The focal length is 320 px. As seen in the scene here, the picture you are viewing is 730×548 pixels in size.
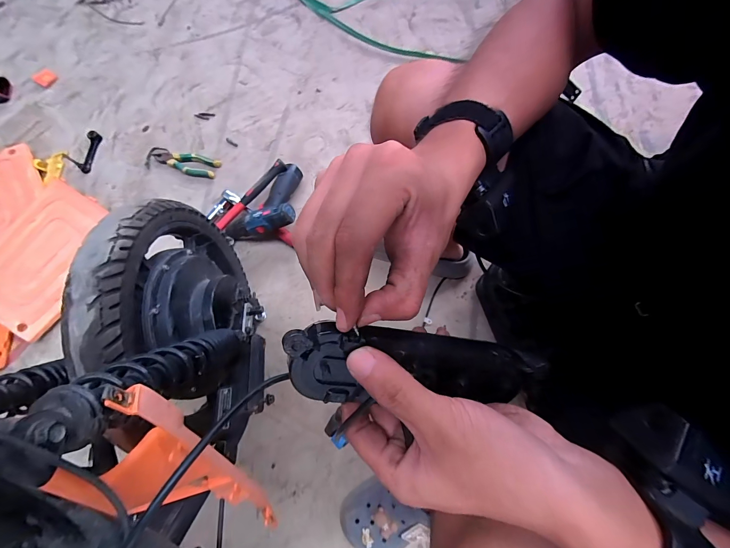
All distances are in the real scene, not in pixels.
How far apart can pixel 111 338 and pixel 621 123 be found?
1.127 metres

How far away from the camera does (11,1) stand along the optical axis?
1.096 meters

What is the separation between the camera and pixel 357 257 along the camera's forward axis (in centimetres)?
15.0

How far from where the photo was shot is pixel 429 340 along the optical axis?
0.193 m

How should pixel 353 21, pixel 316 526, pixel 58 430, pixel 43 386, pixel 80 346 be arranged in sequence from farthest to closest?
pixel 353 21 > pixel 316 526 > pixel 43 386 > pixel 80 346 > pixel 58 430

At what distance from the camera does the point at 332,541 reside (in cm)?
57.8

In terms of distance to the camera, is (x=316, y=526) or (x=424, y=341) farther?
(x=316, y=526)

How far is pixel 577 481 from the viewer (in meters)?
0.154

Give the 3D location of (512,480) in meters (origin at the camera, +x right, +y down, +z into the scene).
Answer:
(0.069, 0.097, 0.148)

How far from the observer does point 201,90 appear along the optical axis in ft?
3.024

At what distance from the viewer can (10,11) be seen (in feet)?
3.547

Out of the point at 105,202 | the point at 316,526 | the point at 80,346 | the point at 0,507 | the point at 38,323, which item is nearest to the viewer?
the point at 0,507

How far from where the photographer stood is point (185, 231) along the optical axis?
1.696 feet

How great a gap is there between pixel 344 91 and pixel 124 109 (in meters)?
0.647

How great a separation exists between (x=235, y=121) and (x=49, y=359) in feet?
2.414

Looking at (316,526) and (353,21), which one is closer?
(316,526)

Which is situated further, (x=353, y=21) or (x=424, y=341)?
(x=353, y=21)

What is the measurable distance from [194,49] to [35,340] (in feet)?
2.984

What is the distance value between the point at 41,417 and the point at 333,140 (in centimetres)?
80.2

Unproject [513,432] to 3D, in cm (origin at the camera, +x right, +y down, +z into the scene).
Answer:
(7.3, 7.7, 15.5)

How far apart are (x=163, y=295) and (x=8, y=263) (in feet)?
2.030

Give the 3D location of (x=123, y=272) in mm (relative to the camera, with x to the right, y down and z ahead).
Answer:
(-271, -2, 355)

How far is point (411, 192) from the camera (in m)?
0.153
